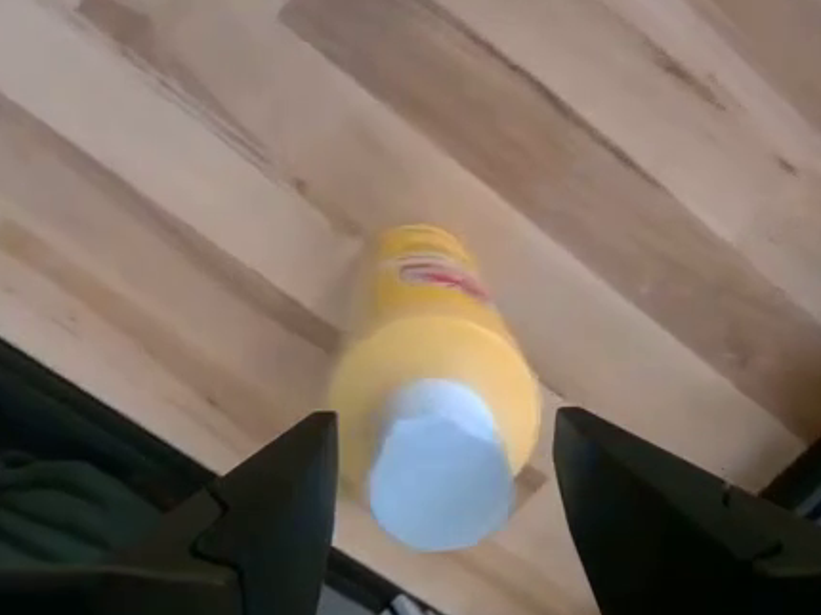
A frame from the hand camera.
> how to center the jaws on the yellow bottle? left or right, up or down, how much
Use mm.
4 millimeters left; 3 millimeters up.
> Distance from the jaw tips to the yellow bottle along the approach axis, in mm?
10 millimeters.
